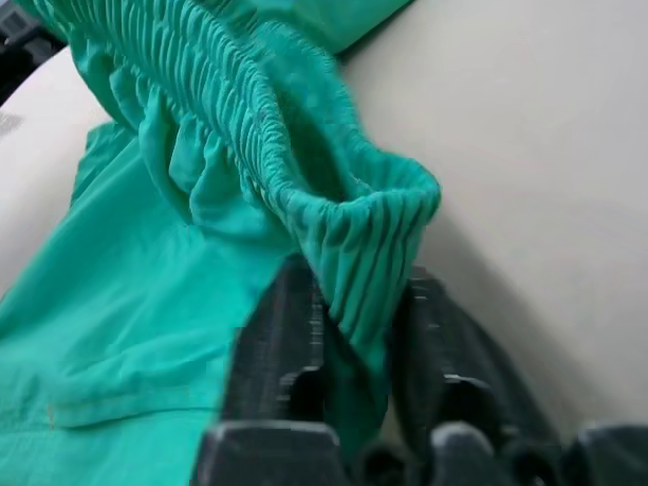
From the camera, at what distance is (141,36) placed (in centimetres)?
13.2

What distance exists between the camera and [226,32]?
101 millimetres

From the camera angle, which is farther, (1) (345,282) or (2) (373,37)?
(2) (373,37)

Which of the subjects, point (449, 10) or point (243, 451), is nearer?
point (243, 451)

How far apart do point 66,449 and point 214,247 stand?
0.285ft

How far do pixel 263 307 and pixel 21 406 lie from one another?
0.155 metres

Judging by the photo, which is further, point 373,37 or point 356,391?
point 373,37

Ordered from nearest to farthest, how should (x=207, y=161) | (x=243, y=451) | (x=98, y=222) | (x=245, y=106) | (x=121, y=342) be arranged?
(x=243, y=451) → (x=245, y=106) → (x=207, y=161) → (x=121, y=342) → (x=98, y=222)

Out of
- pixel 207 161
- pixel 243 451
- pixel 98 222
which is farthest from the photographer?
pixel 98 222

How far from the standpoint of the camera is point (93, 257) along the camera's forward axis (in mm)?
204

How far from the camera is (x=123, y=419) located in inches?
5.44

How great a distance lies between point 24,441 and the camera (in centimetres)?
15.4

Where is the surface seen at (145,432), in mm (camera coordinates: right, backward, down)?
(-57, -132, 61)

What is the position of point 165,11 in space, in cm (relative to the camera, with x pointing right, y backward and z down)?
(-4.5, -11.6, -6.6)

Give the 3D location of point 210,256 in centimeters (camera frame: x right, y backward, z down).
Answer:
(-4.5, -16.4, 0.5)

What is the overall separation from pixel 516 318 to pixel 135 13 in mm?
151

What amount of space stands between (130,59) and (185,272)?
81 mm

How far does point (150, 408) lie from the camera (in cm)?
13.4

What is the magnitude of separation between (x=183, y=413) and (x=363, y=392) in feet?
0.274

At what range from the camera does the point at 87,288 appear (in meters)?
0.197

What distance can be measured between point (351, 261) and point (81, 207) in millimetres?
201

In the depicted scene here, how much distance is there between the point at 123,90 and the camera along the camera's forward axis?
0.153 meters

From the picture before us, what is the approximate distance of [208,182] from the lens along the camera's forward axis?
12.3cm
